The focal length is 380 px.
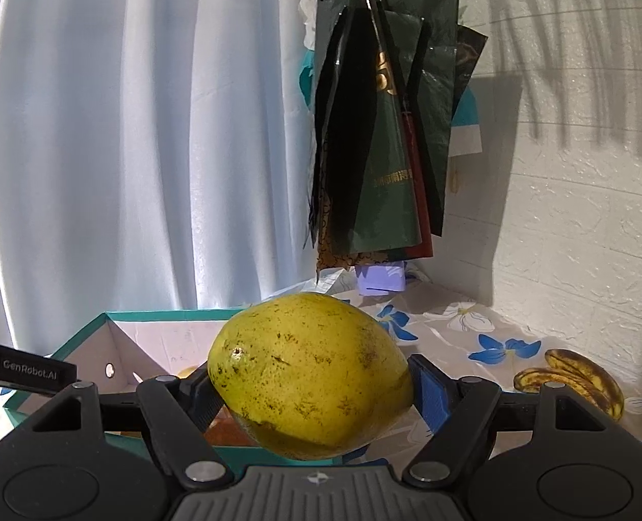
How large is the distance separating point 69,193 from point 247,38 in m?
0.373

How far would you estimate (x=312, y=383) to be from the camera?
0.311ft

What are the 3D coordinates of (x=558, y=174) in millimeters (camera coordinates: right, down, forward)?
(325, -120, 440)

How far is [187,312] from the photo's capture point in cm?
41.5

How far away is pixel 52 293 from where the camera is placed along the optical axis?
50.3cm

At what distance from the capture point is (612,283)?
0.394m

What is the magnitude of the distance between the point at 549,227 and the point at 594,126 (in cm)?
16.1

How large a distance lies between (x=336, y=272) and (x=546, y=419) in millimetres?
659

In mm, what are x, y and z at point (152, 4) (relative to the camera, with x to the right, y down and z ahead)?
(-263, -407, 457)

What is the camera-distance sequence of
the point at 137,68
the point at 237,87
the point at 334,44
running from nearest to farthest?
1. the point at 334,44
2. the point at 137,68
3. the point at 237,87

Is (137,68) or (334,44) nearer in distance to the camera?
(334,44)

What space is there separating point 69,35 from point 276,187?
0.444 meters

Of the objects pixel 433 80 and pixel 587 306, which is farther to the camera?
pixel 587 306

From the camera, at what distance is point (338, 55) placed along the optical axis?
0.369 metres

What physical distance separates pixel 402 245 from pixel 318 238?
11.1 cm

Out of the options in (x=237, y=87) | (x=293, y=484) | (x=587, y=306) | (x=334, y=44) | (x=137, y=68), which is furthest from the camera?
(x=237, y=87)

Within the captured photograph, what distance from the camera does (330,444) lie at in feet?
0.314

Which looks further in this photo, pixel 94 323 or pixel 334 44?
pixel 94 323

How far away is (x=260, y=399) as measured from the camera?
9.6 centimetres

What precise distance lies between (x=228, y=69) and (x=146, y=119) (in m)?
0.153

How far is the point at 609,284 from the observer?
1.304 ft

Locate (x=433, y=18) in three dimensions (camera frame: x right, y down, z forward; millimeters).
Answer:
(132, -286, 367)

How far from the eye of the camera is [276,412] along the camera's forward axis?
0.309 feet
